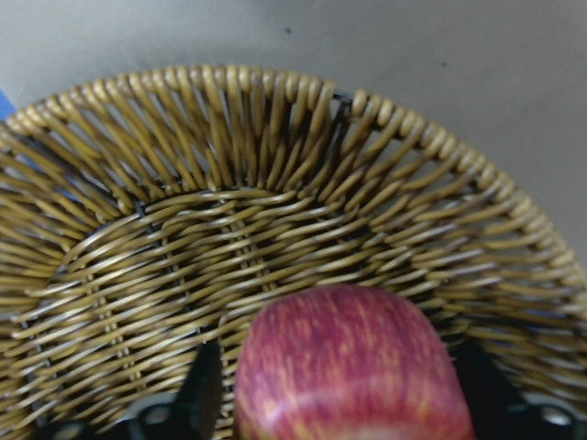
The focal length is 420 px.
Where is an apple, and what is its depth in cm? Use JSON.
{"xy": [343, 362], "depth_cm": 10.1}
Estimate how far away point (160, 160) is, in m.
0.142
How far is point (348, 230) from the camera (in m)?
0.148
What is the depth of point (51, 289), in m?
0.152
